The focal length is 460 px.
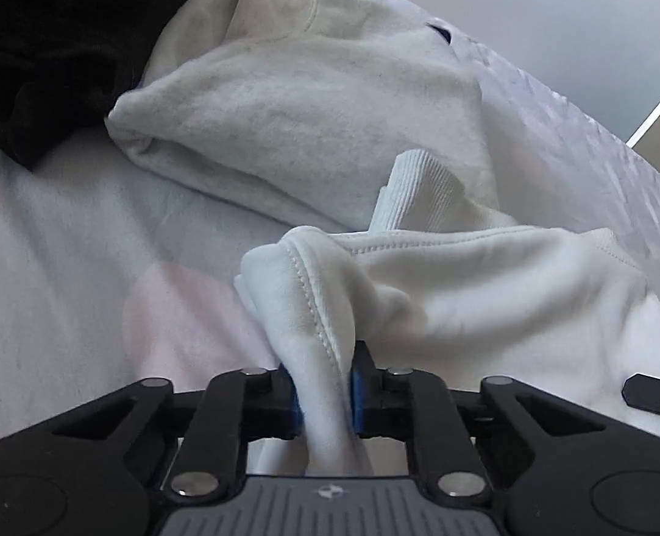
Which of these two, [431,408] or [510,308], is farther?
[510,308]

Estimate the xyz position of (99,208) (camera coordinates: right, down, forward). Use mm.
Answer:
(-116, -29, 207)

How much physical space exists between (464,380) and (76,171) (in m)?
0.22

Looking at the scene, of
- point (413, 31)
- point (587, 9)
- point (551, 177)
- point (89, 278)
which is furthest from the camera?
point (587, 9)

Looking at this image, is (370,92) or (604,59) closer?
(370,92)

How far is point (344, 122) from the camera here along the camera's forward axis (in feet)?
0.76

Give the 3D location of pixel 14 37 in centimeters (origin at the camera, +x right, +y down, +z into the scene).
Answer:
(-17.2, -12.2, 17.8)

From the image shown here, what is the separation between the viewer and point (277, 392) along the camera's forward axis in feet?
0.34

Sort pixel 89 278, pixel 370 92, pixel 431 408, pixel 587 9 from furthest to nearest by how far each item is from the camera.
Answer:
pixel 587 9 > pixel 370 92 > pixel 89 278 > pixel 431 408

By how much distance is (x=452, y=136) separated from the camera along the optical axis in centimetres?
29.8

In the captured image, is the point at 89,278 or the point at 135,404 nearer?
the point at 135,404

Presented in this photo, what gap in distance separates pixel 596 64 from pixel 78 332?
202.3 cm

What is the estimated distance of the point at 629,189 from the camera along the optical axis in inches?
27.81

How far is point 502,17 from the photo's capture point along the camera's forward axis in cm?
147.2

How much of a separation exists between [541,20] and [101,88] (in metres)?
1.79

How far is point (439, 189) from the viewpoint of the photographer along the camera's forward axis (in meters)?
0.22

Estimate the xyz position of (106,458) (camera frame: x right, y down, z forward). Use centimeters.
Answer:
(-3.6, 3.1, 6.2)

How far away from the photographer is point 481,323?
0.625 feet

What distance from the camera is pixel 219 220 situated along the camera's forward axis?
0.775ft

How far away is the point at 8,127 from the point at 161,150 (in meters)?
0.09

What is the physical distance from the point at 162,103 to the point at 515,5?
172.6cm

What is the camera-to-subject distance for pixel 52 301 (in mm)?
169
